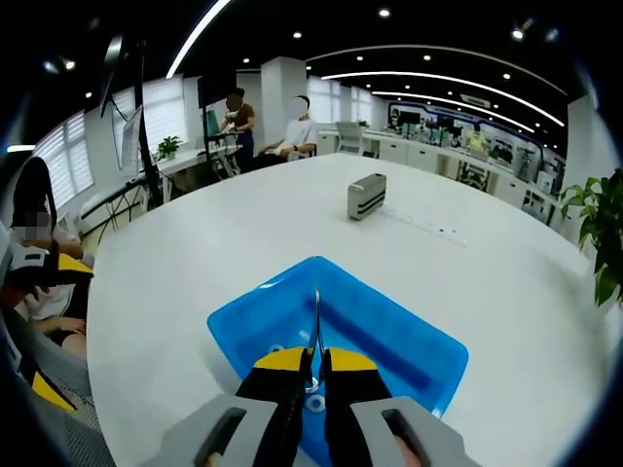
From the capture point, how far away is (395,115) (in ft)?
13.802

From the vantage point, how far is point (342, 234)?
1.102 feet

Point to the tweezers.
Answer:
[317, 303]

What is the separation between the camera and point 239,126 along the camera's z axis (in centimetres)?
203.5

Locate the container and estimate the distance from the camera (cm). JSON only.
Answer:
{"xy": [420, 354], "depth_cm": 13.6}

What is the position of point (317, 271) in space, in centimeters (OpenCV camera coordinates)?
(0.4, 2.3, 19.7)

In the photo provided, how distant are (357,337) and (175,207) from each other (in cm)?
56.7

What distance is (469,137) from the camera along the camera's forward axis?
3.057 m

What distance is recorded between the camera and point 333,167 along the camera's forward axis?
28.61 inches

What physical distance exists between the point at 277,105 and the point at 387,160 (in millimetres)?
2233

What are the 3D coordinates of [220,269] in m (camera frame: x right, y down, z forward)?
(-0.132, 0.030, 0.268)

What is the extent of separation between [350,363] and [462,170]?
4.944 meters

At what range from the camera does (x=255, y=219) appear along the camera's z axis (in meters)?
0.389

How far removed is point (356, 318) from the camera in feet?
0.594

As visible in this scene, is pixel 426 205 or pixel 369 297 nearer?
pixel 369 297

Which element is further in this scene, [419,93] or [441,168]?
[419,93]

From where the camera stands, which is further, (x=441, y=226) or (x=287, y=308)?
(x=441, y=226)

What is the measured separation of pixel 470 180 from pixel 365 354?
4855mm

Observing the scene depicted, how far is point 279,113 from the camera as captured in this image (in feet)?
10.073
